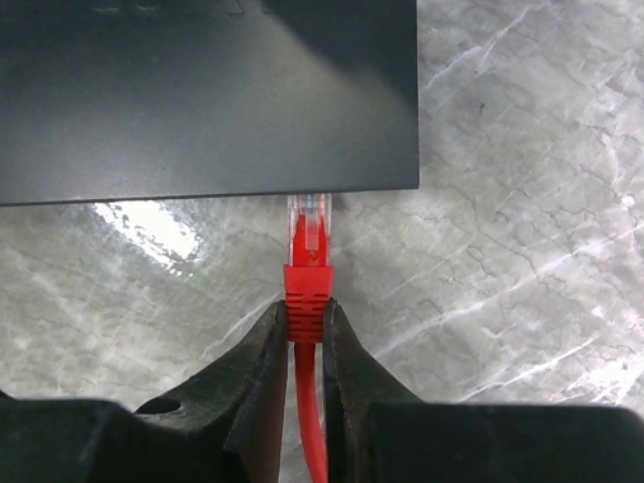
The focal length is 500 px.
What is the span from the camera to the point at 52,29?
0.120 meters

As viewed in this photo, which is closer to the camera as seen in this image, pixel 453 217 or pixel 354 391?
pixel 354 391

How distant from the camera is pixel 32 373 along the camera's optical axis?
15.4 cm

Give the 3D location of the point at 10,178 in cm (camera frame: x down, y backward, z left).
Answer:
(-1.6, -12.3, 7.7)

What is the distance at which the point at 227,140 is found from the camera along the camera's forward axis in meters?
0.123

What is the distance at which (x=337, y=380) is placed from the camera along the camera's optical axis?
3.45 inches

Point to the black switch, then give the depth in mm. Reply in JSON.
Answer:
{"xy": [161, 75], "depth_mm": 121}

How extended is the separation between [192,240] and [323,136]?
55 mm

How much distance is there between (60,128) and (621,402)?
0.193 m

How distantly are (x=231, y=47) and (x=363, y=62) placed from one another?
32 mm

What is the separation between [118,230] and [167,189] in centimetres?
3.6

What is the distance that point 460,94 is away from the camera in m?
0.154

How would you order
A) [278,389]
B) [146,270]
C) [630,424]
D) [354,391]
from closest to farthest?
[630,424] → [354,391] → [278,389] → [146,270]

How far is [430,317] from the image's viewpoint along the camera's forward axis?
16.1 cm

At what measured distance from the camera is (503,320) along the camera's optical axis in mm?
162

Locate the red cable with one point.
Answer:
(311,436)

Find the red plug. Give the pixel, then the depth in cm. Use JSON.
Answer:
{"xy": [309, 287], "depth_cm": 14.3}

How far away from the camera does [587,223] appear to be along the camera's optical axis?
161 millimetres

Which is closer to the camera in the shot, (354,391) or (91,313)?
(354,391)

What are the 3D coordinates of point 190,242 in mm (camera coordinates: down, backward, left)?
(0, -153, 40)
